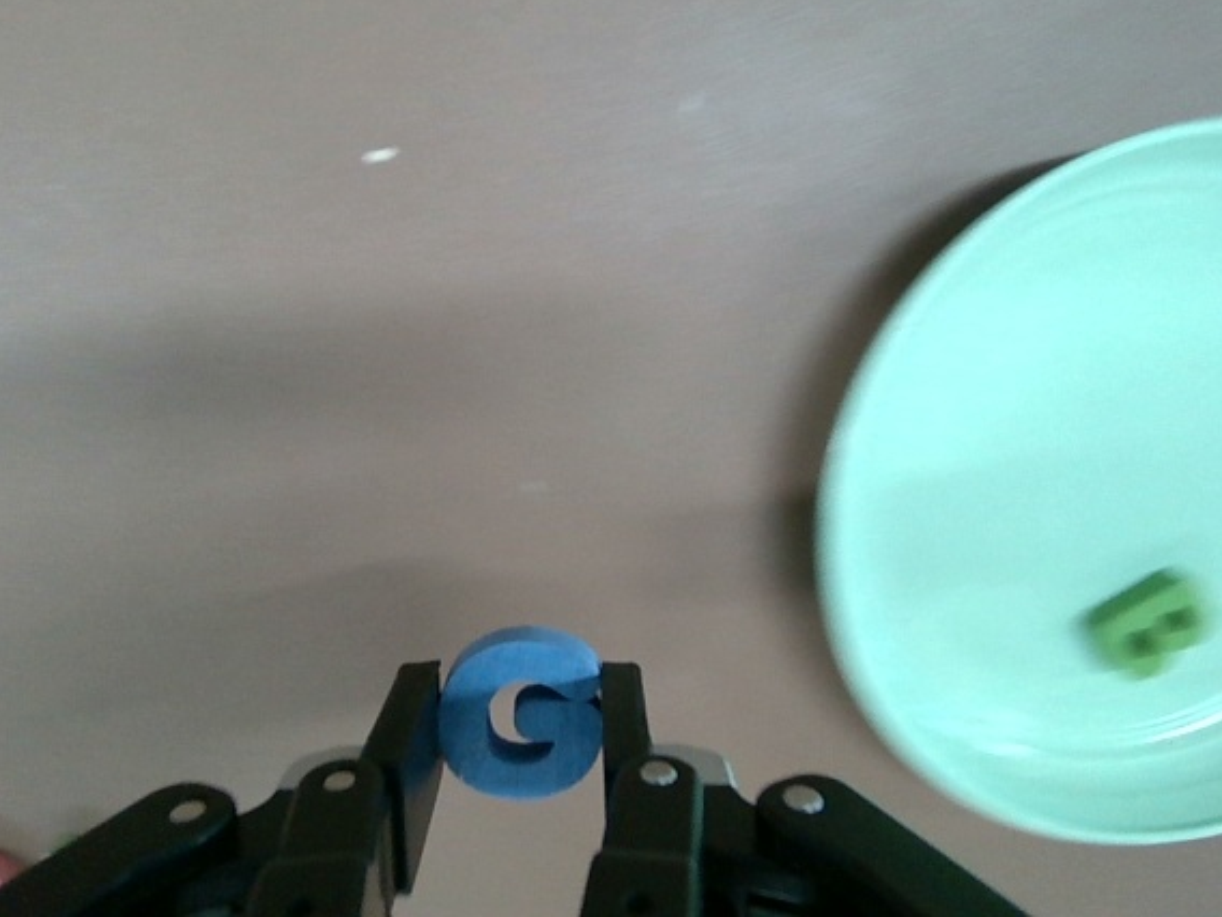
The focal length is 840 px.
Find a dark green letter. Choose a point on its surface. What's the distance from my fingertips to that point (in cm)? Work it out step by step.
Where the fingertips would meet: pixel (517, 707), depth ≈ 16.4 cm
Dark green letter: pixel (1145, 623), depth ≈ 23.8 cm
Forward = object depth − fingertip depth = 23.8 − 16.4 = 7.4 cm
Right of the fingertips ≈ 17.6 cm
Down from the fingertips ≈ 0.3 cm
Total distance = √(forward² + right² + down²) = √(7.4² + 17.6² + 0.3²) = 19.1 cm
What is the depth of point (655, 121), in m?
0.216
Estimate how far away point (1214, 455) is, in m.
0.236
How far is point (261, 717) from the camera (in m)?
0.243
